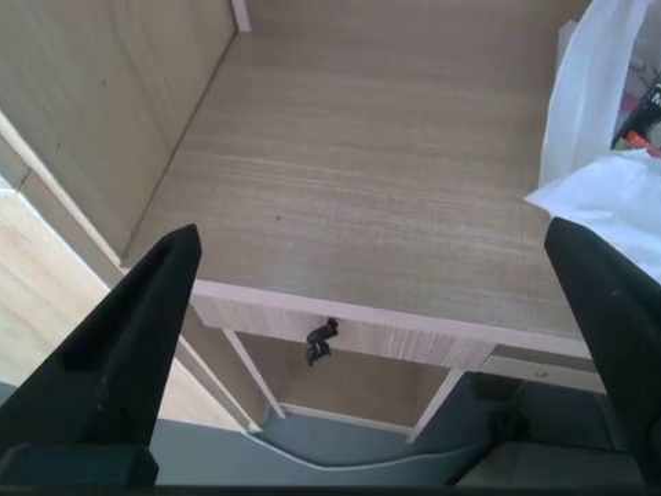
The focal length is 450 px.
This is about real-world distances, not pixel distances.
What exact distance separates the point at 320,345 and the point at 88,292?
0.202m

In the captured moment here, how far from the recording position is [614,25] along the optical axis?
35.0 cm

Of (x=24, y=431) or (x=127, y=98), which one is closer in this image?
(x=24, y=431)

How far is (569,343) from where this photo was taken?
32.6cm

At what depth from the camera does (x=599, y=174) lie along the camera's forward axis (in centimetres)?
28.7

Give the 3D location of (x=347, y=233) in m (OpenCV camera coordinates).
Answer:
(0.014, -0.012, 0.369)

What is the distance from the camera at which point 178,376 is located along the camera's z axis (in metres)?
0.575

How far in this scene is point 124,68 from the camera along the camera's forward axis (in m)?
0.329

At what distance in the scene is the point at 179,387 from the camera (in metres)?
0.625

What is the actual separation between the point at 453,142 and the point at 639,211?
17.8 cm

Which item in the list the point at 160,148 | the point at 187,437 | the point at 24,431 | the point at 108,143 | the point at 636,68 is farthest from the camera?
the point at 187,437

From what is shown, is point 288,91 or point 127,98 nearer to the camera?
point 127,98

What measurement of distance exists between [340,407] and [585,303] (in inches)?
31.19

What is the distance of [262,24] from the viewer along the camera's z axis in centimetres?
52.3

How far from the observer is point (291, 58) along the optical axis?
1.601 feet

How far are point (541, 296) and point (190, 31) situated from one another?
38.1cm

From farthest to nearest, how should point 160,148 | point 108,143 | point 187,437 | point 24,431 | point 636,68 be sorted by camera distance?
point 187,437, point 636,68, point 160,148, point 108,143, point 24,431

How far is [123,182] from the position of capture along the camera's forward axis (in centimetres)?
34.9

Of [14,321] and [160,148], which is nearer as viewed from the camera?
[160,148]

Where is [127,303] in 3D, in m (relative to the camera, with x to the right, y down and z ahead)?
(-0.045, 0.012, 0.098)

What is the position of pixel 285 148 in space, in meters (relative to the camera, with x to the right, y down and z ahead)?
(-0.042, -0.093, 0.421)

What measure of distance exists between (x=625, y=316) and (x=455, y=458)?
0.919 meters

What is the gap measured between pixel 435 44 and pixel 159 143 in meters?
0.312
